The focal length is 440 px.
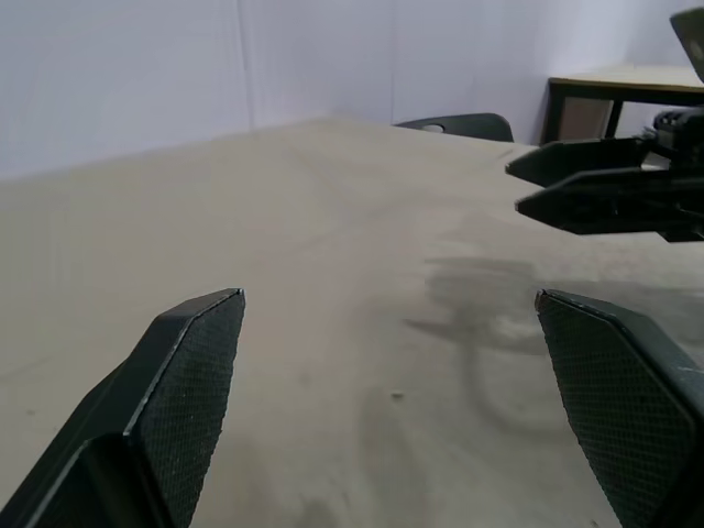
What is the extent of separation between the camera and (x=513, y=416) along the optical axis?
0.192 metres

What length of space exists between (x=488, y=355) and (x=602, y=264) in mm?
148

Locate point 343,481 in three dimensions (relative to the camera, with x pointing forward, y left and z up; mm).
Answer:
(168, 4, -85)

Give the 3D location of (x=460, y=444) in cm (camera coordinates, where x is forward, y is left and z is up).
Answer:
(18.1, -4.5, -7.6)

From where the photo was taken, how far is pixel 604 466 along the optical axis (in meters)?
0.077

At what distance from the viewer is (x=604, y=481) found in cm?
7.7

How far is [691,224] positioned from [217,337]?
20.6 centimetres

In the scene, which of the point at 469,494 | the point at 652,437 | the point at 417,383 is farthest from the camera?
the point at 417,383

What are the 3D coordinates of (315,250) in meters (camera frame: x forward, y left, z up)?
(0.346, 0.030, 0.012)

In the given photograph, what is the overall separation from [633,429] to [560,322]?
29 millimetres

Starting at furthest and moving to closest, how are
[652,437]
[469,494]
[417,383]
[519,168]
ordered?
[519,168] > [417,383] > [469,494] > [652,437]

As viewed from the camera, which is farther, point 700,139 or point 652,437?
point 700,139

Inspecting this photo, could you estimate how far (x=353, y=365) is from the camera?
0.227 m

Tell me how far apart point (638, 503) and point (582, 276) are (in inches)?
10.25

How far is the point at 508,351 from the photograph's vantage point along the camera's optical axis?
0.764ft

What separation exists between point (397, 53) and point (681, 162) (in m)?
0.863

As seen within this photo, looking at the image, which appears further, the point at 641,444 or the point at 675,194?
the point at 675,194

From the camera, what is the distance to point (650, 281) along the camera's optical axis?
294mm

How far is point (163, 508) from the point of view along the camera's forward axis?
64mm

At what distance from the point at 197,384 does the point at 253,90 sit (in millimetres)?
776

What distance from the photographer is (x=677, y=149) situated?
0.193m

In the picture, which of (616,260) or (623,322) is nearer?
(623,322)

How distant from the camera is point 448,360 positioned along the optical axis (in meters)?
0.228
